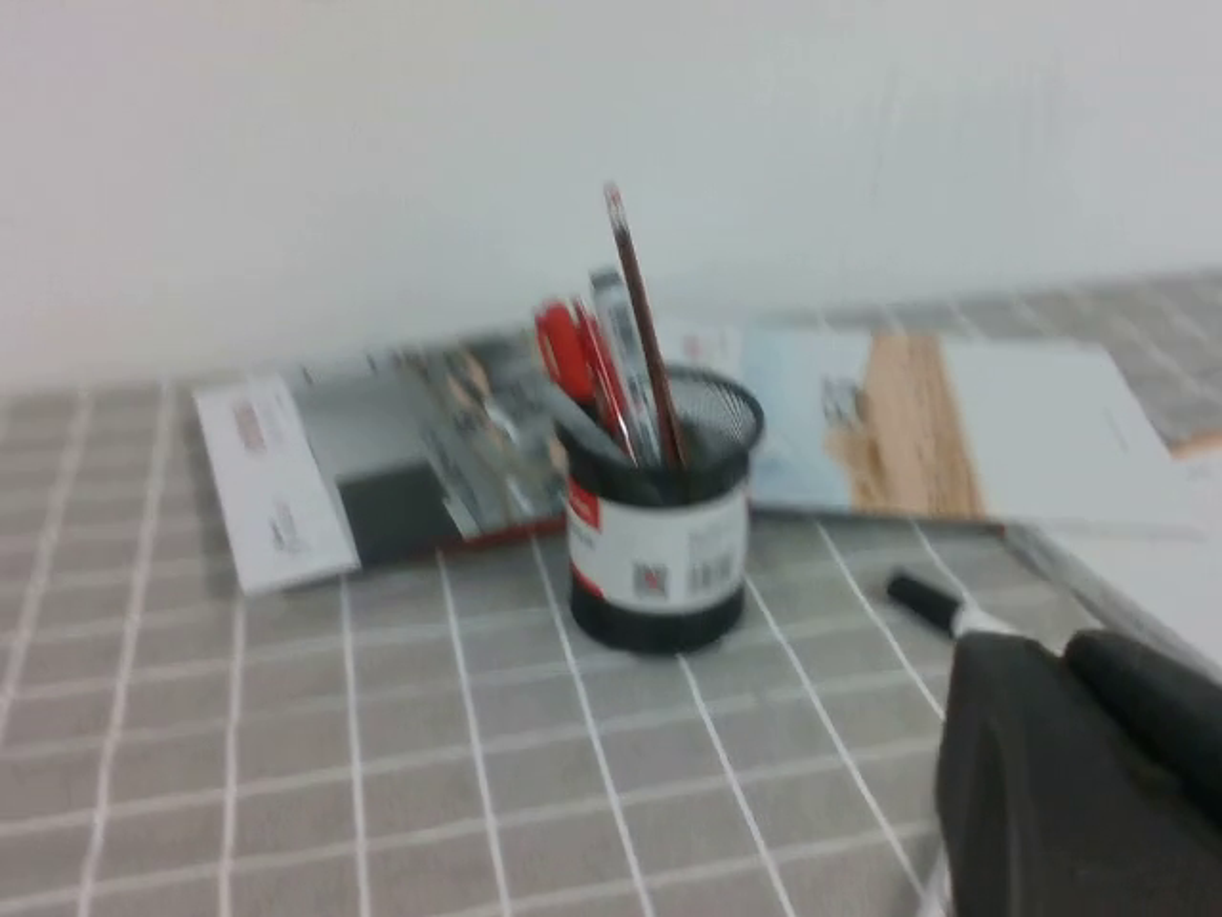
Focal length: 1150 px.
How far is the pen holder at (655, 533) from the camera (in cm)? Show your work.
True span ≈ 7.8 cm
Opposite edges: (568, 511), (747, 511)
Span in pixels = 747 − 568 = 179 px
Depth = focal length × true span ÷ span in pixels = 1150 × 7.8 ÷ 179 = 50.1 cm
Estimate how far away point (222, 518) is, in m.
0.620
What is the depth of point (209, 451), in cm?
64.6
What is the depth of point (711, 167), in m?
0.732
